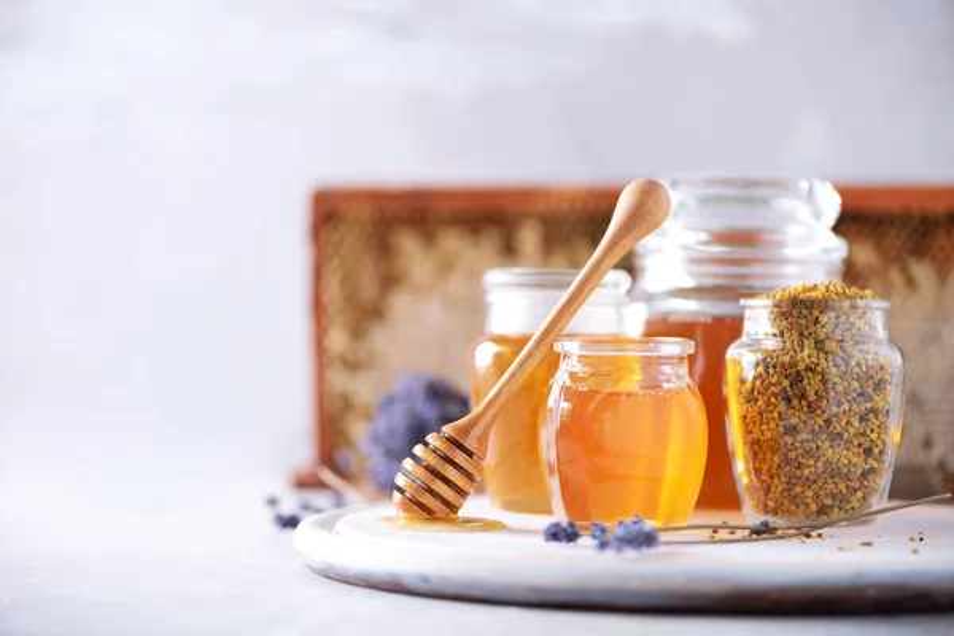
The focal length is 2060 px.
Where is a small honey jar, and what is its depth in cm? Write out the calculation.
Pixel: (530, 401)
Edge pixels: (498, 506), (555, 271)
Span in the image = √((555 - 498)² + (506 - 271)²) = 242 px
Actual span ≈ 9.8 cm
Depth = focal length · actual span / span in the image = 2060 · 9.8 / 242 = 83.4 cm
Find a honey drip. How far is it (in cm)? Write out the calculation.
Pixel: (442, 525)
Edge pixels: (379, 522), (506, 527)
Span in the image = √((506 - 379)² + (527 - 522)²) = 127 px
Actual span ≈ 4.7 cm
Depth = focal length · actual span / span in the image = 2060 · 4.7 / 127 = 76.2 cm
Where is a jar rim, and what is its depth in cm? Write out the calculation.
Pixel: (818, 304)
Edge pixels: (740, 302), (889, 304)
Span in the image = √((889 - 740)² + (304 - 302)²) = 149 px
Actual span ≈ 5.6 cm
Depth = focal length · actual span / span in the image = 2060 · 5.6 / 149 = 77.4 cm
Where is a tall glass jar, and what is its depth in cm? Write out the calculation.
Pixel: (725, 272)
Edge pixels: (700, 504), (760, 180)
Span in the image = √((760 - 700)² + (504 - 180)²) = 330 px
Actual span ≈ 13.7 cm
Depth = focal length · actual span / span in the image = 2060 · 13.7 / 330 = 85.5 cm
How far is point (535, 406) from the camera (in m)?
0.819
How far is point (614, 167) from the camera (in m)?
1.228
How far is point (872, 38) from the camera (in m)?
1.205
